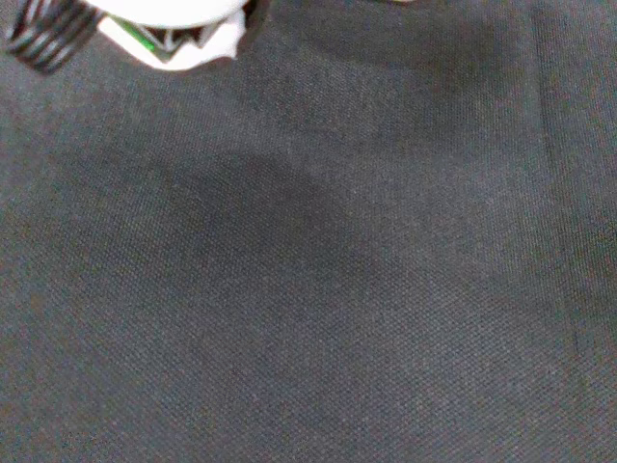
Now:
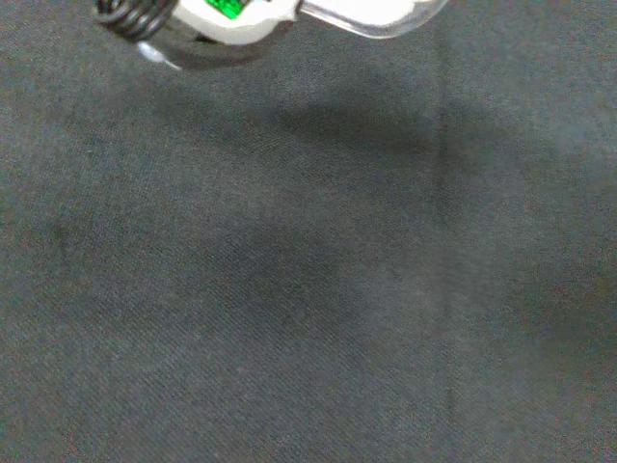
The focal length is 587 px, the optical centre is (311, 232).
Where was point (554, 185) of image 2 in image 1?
out of view
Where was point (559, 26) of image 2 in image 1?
out of view
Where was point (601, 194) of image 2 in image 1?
out of view
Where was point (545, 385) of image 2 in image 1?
out of view
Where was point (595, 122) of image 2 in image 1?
out of view
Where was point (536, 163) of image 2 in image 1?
out of view
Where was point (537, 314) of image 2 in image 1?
out of view
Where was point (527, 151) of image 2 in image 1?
out of view
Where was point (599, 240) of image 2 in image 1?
out of view
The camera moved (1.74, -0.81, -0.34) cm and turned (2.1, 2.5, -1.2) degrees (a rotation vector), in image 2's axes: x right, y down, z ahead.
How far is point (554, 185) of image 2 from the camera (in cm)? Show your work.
In image 1: out of view, so can't triangulate
Estimated depth ≈ 16.7 cm
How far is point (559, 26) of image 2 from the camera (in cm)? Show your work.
In image 1: out of view, so can't triangulate
Estimated depth ≈ 20.2 cm
